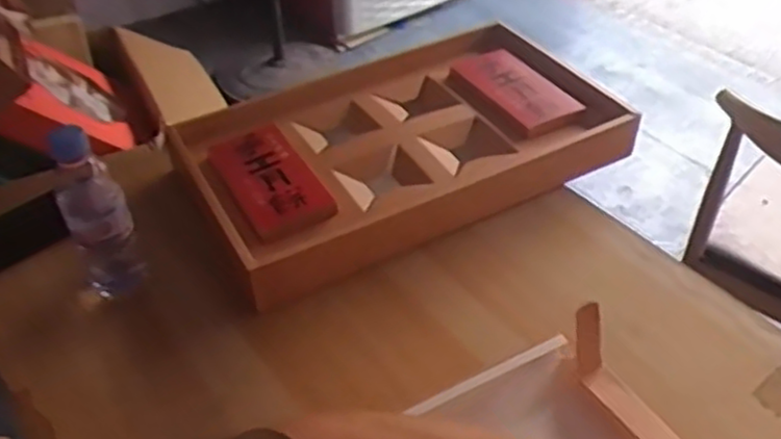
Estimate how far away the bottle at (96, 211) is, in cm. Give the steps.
Opposite edges: (60, 126), (128, 290)
Real size ≈ 16.4 cm
Size in pixels = √((128 - 60)² + (290 - 126)²) = 178 px
Focal length ≈ 750 px
Distance from the camera = focal length · real size / size in pixels = 750 · 16.4 / 178 = 69.1 cm
